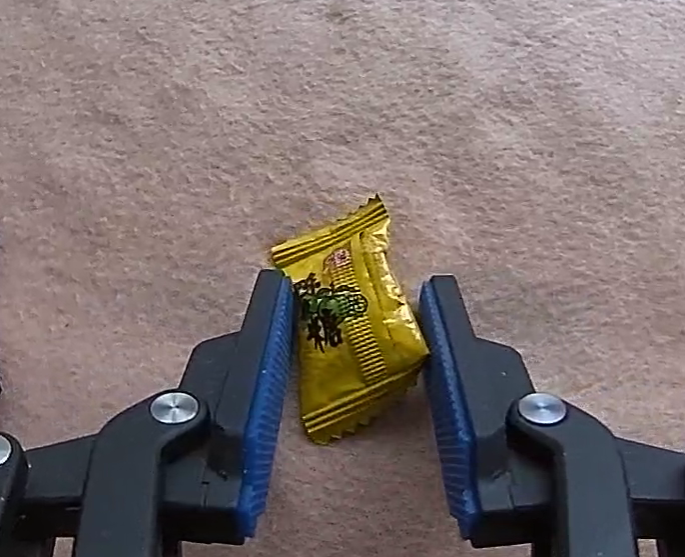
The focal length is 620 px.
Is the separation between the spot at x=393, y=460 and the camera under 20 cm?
Yes

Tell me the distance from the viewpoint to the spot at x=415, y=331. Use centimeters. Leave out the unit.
11.3

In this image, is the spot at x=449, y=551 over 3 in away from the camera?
Yes

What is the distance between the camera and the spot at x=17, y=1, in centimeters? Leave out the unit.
17.2

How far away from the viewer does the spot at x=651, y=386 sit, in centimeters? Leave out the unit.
12.0

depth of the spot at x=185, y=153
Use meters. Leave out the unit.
0.146

